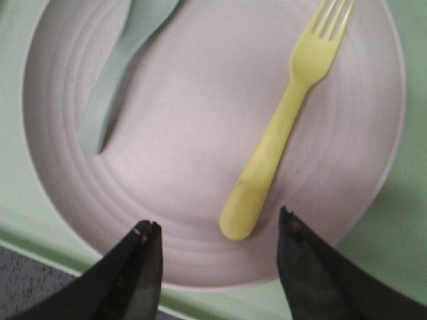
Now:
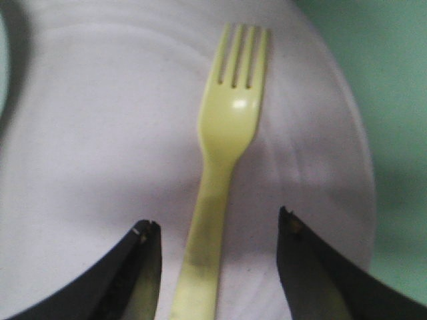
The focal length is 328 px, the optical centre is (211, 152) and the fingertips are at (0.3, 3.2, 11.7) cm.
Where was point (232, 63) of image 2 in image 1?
[323, 22]
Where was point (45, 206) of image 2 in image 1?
[171, 87]
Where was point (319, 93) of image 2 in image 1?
[379, 53]
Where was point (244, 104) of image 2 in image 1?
[325, 51]
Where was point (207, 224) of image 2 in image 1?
[282, 121]
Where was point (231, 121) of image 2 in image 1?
[313, 61]
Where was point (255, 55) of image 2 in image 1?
[341, 19]
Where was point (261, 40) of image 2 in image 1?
[347, 10]
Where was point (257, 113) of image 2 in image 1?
[332, 59]
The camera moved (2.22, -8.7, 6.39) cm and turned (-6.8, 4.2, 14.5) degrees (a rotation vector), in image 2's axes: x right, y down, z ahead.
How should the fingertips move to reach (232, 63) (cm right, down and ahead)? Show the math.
In image 1: (323, 22)
Lens distortion: small
With the camera's turn undone = (323, 22) rotated by (6.8, -4.2, -14.5) degrees = (261, -45)
Disparity in y = -45 − 63 = -108 px
Pixels from centre = -45 − 152 = -197 px
Depth = (focal length × move down − pixels from centre × move ahead) ÷ disparity = (328 × (-8.7) − (-197) × 6.39) ÷ (-108) = (-2853.6 − (-1258.83)) ÷ (-108) = -1594.77 ÷ (-108) = 14.8 cm
Right of the camera = (x − centre x) × depth ÷ focal length = (232 − 211) × 14.8 ÷ 328 = 0.9 cm
Down from the camera = (y − centre y) × depth ÷ focal length = (63 − 152) × 14.8 ÷ 328 = -4.0 cm
From the fingertips = (right, down, depth) − fingertips = (0.9, -4.0, 14.8) − (0.3, 3.2, 11.7) = (0.6, -7.2, 3.1) cm
Between the fingers? no
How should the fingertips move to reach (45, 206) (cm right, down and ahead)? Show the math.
In image 1: (171, 87)
Lens distortion: small
With the camera's turn undone = (171, 87) rotated by (6.8, -4.2, -14.5) degrees = (124, 60)
Disparity in y = 60 − 206 = -146 px
Pixels from centre = 60 − 152 = -92 px
Depth = (focal length × move down − pixels from centre × move ahead) ÷ disparity = (328 × (-8.7) − (-92) × 6.39) ÷ (-146) = (-2853.6 − (-587.88)) ÷ (-146) = -2265.72 ÷ (-146) = 15.5 cm
Right of the camera = (x − centre x) × depth ÷ focal length = (45 − 211) × 15.5 ÷ 328 = -7.8 cm
Down from the camera = (y − centre y) × depth ÷ focal length = (206 − 152) × 15.5 ÷ 328 = 2.6 cm
From the fingertips = (right, down, depth) − fingertips = (-7.8, 2.6, 15.5) − (0.3, 3.2, 11.7) = (-8.1, -0.6, 3.8) cm
Between the fingers? no
